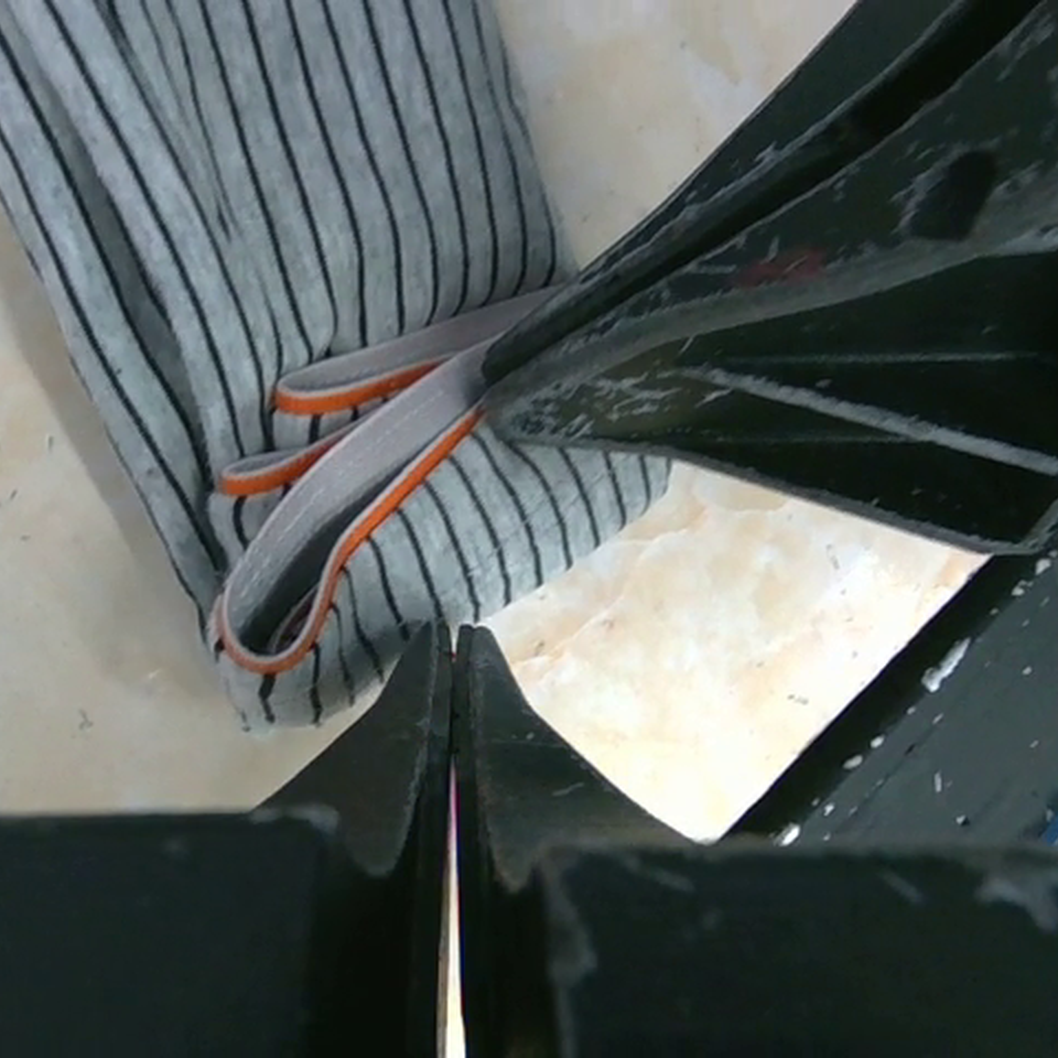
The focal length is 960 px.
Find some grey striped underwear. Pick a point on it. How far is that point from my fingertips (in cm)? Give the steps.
Where the fingertips would meet: at (454, 653), depth: about 14.9 cm
Grey striped underwear: at (261, 166), depth: about 14.1 cm
Forward = object depth - fingertip depth = 14.1 - 14.9 = -0.8 cm
Right of the fingertips: about -2.9 cm
Down from the fingertips: about -7.3 cm
Straight-line distance = sqrt(forward^2 + right^2 + down^2) = sqrt((-0.8)^2 + (-2.9)^2 + (-7.3)^2) = 7.9 cm
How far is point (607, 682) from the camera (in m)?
0.191
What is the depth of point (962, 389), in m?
0.117
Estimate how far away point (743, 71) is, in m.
0.193
